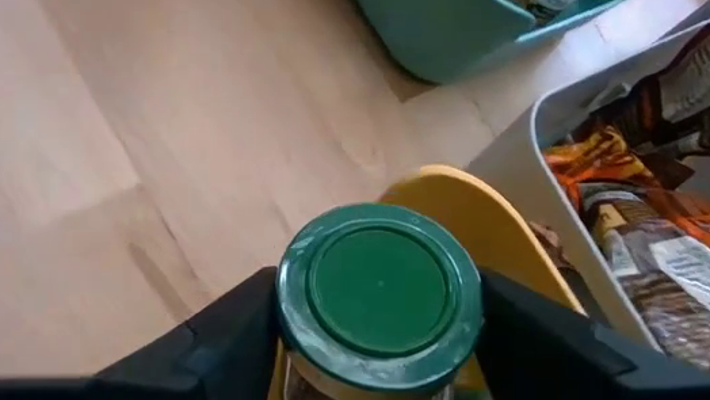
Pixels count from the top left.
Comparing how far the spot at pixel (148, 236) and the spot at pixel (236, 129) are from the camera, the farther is the spot at pixel (236, 129).
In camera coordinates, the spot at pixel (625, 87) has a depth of 0.26 m.
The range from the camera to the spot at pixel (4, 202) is 0.17 m.
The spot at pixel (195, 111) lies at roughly 0.21 m from the camera.
